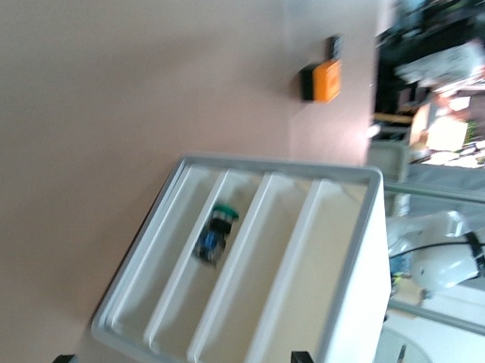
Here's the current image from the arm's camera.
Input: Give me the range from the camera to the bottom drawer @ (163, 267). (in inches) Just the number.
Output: 19
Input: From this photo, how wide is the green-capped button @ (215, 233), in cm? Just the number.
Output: 3
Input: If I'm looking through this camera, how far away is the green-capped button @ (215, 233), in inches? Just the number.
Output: 19
